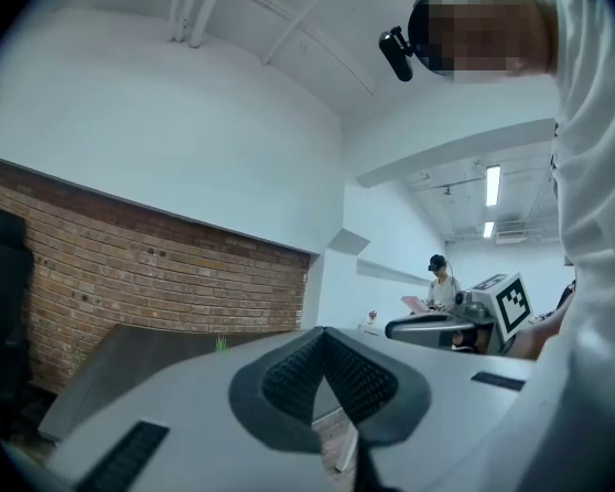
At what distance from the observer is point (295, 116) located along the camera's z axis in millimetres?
1331

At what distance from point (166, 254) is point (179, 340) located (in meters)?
0.494

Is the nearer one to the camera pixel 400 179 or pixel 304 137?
pixel 304 137

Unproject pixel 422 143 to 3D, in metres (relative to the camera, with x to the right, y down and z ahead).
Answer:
(0.817, -0.744, 0.925)

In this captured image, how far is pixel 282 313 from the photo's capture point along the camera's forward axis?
1.281m

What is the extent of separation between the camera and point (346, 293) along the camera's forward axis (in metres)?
1.441

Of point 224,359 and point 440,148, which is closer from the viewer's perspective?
point 224,359

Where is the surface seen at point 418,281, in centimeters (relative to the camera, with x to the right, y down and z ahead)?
(224.3, 73.0, 294.3)

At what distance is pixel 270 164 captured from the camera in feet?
3.793

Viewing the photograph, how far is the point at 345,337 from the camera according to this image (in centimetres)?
9.8

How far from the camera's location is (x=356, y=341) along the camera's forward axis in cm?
9.2

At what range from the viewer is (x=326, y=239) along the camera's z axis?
1.357 m

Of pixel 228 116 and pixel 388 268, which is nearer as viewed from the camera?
pixel 228 116

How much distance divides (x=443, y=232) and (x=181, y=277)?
591.9 centimetres

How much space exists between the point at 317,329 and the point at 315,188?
4.617 ft

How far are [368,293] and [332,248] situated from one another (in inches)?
39.81

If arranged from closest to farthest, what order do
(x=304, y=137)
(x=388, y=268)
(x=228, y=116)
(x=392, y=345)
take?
(x=392, y=345) < (x=228, y=116) < (x=304, y=137) < (x=388, y=268)

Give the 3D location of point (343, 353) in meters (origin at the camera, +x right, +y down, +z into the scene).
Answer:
(0.021, 0.065, 0.089)

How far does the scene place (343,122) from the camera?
1753mm

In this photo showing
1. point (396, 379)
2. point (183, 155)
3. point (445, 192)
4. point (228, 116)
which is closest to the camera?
point (396, 379)

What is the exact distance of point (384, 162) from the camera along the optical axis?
1.178m

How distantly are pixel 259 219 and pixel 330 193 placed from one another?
2.319ft

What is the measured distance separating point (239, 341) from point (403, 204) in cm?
302.2
